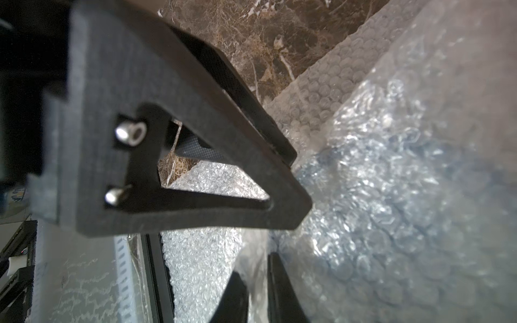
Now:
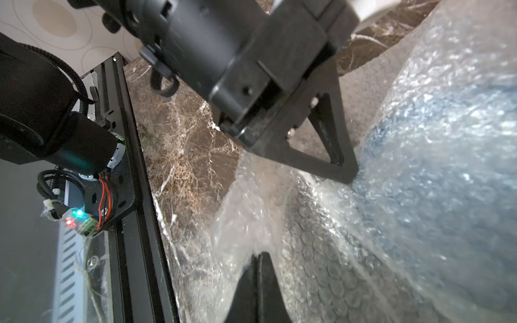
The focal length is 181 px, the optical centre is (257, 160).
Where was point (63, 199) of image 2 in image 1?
hidden
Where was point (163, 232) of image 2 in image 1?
hidden
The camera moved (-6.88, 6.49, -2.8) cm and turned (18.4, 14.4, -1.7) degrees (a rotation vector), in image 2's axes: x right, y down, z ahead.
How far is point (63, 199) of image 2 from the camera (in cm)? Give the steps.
Same point in image 1: hidden, so can't triangulate
Estimated depth ≈ 25.9 cm
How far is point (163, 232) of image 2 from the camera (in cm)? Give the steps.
Same point in image 1: hidden, so can't triangulate
Estimated depth ≈ 19.8 cm
